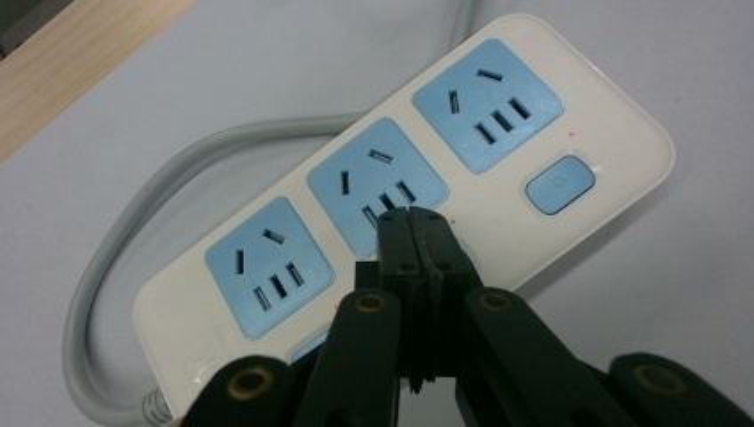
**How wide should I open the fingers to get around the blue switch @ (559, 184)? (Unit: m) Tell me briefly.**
About 0.011m.

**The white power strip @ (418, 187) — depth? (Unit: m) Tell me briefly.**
Depth: 0.116m.

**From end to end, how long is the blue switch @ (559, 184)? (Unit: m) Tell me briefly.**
Around 0.018m, longest side.

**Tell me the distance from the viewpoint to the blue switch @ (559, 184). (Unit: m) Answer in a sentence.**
It's roughly 0.108m from the lens.

